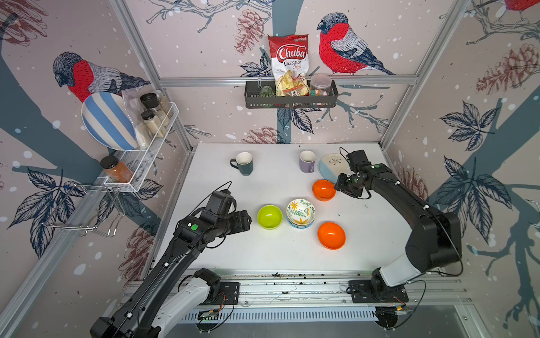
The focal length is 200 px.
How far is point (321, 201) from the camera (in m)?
0.977
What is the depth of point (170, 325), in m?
0.501
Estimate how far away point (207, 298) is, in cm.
63.9
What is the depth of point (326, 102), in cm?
90.3
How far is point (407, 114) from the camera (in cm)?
106.3
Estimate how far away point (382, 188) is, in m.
0.588
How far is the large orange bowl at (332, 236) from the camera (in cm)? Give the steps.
True size ≈ 11.2 cm
Endpoints: (318, 236), (346, 236)
Size in pixels = 346 - 318 = 28 px
Distance = focal length × true size / size in pixels = 200 × 11.2 / 28 = 80.0 cm
